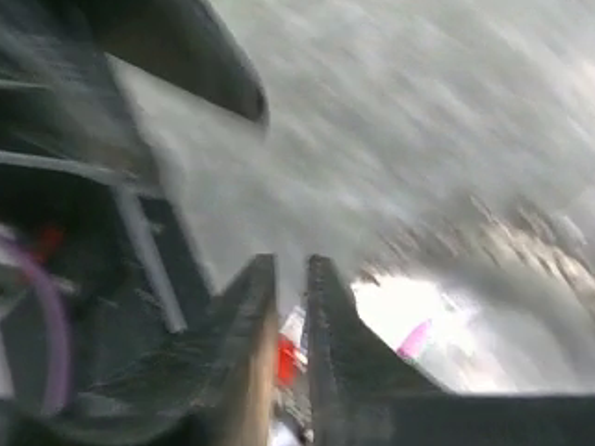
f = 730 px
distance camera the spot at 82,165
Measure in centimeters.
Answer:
18.0 cm
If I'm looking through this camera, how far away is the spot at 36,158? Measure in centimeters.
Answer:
19.0 cm
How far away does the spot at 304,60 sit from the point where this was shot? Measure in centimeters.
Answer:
41.6 cm
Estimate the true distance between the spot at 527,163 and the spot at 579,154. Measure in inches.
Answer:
0.9 in
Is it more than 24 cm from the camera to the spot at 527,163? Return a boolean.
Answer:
true
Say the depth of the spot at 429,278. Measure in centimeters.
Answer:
33.3 cm
